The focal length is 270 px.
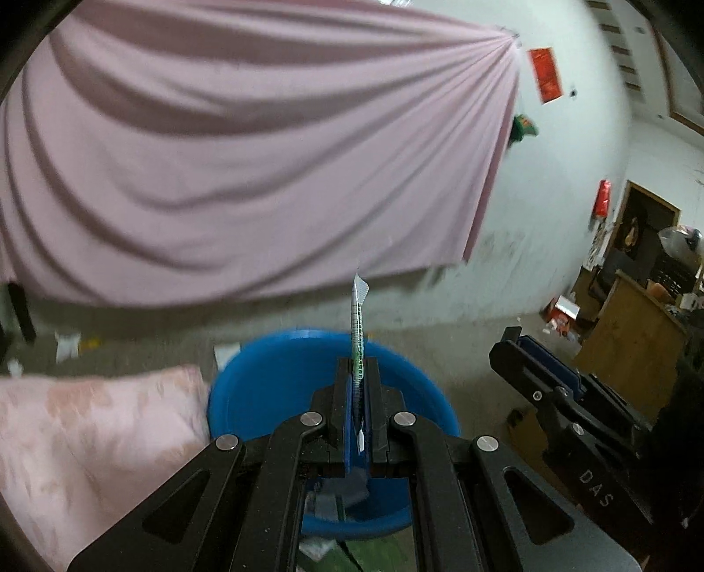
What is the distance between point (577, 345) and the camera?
5.900ft

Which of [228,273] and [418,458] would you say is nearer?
[418,458]

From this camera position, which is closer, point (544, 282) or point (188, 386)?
point (188, 386)

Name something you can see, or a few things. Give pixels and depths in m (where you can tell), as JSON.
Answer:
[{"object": "blue plastic bin", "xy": [281, 378], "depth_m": 0.341}, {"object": "pink cushion", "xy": [88, 440]}, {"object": "thin flat sachet wrapper", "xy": [357, 325]}]

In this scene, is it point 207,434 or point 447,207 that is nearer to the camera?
point 207,434

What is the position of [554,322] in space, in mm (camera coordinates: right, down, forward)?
(1793, 233, 1923)

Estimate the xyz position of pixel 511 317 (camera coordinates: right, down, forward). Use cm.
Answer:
(119.2, 16.0, 179.5)

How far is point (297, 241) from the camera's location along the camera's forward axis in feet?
2.415

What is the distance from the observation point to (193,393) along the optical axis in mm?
195

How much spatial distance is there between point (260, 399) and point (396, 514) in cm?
21.9

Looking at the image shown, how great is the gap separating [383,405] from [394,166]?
31.44 inches

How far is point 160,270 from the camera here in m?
0.579

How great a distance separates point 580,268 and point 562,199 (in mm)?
1372

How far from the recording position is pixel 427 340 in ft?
4.097

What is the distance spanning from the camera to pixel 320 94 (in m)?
0.558

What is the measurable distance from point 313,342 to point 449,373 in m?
0.896

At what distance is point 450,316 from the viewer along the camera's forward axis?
1416mm

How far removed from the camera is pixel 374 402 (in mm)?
87
